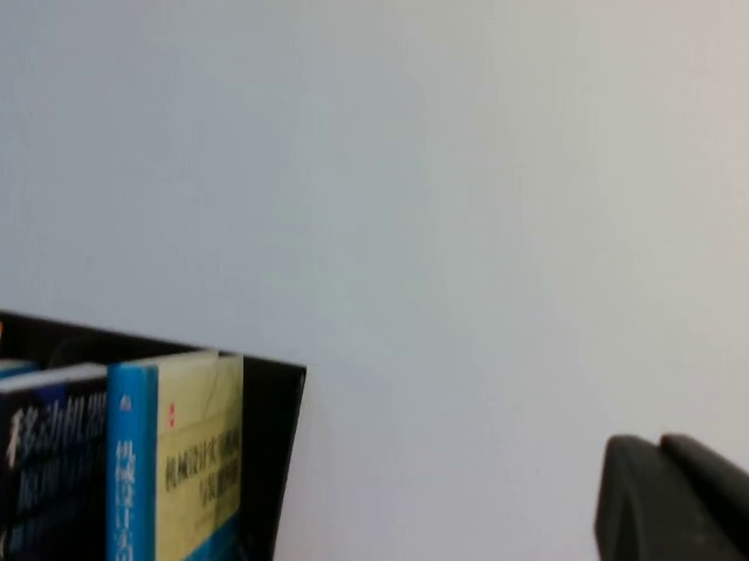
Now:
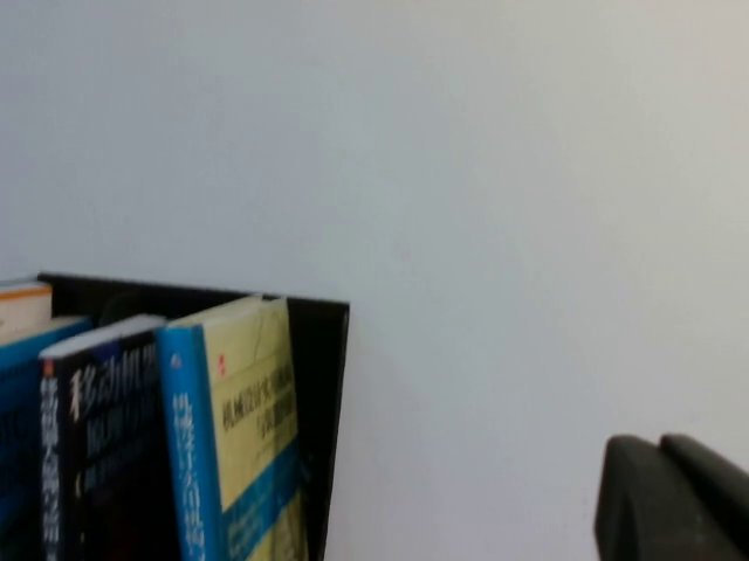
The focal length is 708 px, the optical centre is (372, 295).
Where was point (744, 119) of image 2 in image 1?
[691, 211]
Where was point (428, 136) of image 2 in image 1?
[396, 204]
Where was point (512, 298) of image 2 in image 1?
[468, 367]
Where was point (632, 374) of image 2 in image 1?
[583, 450]
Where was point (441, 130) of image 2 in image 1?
[409, 200]
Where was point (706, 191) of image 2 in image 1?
[655, 275]
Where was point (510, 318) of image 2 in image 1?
[466, 387]
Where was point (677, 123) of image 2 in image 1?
[629, 210]
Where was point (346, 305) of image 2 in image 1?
[303, 368]
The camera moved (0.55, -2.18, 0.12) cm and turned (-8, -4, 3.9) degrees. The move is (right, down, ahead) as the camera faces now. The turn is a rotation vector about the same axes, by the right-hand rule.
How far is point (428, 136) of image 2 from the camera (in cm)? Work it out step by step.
Match in image 1: (396, 204)
Lens distortion: small
Without the rotation = (396, 204) rotated by (8, 4, -3.9) degrees = (437, 97)
Parallax in y = 97 - 136 = -39 px
Pixels from centre = 97 - 295 = -198 px
Depth = (focal length * move down - pixels from centre * move ahead) / parallax = (708 * (-2.18) - (-198) * 0.12) / (-39) = (-1543.44 - (-23.76)) / (-39) = -1519.68 / (-39) = 39.0 cm
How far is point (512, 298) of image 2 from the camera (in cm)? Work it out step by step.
Match in image 1: (468, 367)
Lens distortion: small
Without the rotation = (468, 367) rotated by (8, 4, -3.9) degrees = (520, 260)
Parallax in y = 260 - 298 = -38 px
Pixels from centre = 260 - 295 = -35 px
Depth = (focal length * move down - pixels from centre * move ahead) / parallax = (708 * (-2.18) - (-35) * 0.12) / (-38) = (-1543.44 - (-4.2)) / (-38) = -1539.24 / (-38) = 40.5 cm
